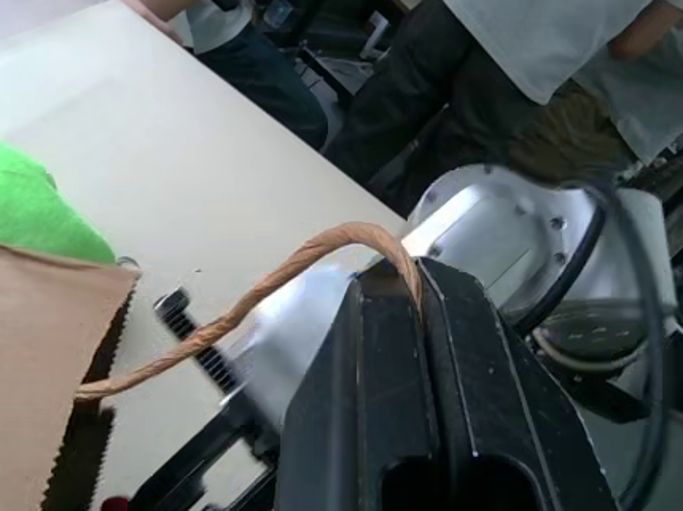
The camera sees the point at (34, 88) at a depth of 425 millimeters.
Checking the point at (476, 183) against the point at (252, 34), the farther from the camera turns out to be the point at (252, 34).
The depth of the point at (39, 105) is 417 millimeters.
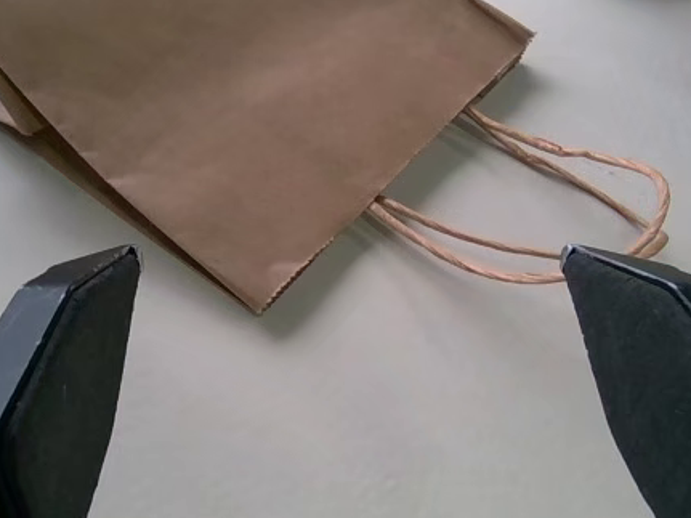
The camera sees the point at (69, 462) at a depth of 71 millimeters.
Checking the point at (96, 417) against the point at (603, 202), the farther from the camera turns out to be the point at (603, 202).
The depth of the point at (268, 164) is 227 millimeters.
